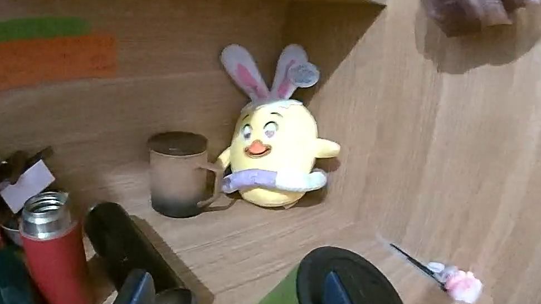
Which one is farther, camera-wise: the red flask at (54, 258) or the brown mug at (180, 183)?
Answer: Comparing the brown mug at (180, 183) and the red flask at (54, 258), the more distant object is the brown mug.
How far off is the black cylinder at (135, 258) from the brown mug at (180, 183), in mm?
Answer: Between the brown mug at (180, 183) and the black cylinder at (135, 258), the distance is 182 millimeters.
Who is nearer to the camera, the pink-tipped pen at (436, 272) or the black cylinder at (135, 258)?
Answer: Of the black cylinder at (135, 258) and the pink-tipped pen at (436, 272), the one nearer the lens is the black cylinder.
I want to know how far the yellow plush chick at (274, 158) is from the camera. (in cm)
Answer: The range from the camera to the yellow plush chick at (274, 158) is 51.4 centimeters.
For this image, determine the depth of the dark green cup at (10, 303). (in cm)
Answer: The camera sees the dark green cup at (10, 303) at a depth of 24.4 centimeters.
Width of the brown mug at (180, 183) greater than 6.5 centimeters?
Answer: yes
